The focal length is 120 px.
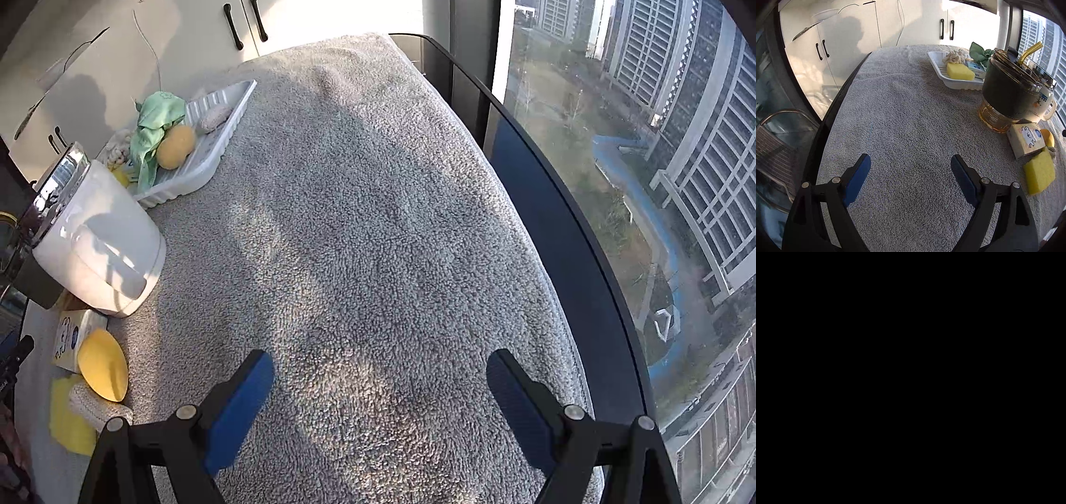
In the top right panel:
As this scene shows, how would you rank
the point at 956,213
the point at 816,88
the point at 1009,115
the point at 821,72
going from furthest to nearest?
1. the point at 816,88
2. the point at 821,72
3. the point at 1009,115
4. the point at 956,213

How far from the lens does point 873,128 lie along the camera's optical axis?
17.4 cm

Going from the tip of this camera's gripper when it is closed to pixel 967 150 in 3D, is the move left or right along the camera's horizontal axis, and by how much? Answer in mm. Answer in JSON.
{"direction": "right", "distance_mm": 75}

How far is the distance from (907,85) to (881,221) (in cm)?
23.9

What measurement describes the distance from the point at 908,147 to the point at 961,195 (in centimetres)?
8.9

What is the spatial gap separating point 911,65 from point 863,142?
255 mm

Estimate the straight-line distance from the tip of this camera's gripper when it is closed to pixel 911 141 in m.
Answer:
0.028

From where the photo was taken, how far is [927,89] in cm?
22.7

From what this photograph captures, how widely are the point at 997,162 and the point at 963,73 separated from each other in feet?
0.646

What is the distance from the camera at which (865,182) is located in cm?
12.1

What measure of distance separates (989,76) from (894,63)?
0.290 m

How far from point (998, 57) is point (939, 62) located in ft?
0.820

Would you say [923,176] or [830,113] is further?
[830,113]

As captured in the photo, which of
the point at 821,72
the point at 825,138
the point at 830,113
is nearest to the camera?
the point at 825,138

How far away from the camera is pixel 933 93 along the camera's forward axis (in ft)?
0.713

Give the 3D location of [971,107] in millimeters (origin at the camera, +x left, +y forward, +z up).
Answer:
(-110, 192, 30)

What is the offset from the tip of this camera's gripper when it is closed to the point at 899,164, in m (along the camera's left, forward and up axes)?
(0.012, 0.006, -0.013)

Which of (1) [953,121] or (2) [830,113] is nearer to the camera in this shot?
(1) [953,121]

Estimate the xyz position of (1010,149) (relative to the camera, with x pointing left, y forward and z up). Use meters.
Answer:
(-0.154, 0.132, -0.040)

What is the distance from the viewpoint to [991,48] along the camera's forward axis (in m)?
0.553

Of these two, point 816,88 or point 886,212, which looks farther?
point 816,88

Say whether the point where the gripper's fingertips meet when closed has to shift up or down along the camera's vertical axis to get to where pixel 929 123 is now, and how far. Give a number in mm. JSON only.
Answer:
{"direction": "up", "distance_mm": 35}

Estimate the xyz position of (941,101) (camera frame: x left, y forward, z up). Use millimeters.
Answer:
(-56, 203, 39)

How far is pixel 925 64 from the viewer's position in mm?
317

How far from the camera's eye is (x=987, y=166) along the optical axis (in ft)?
0.406

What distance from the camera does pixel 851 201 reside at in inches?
2.46

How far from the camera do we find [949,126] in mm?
169
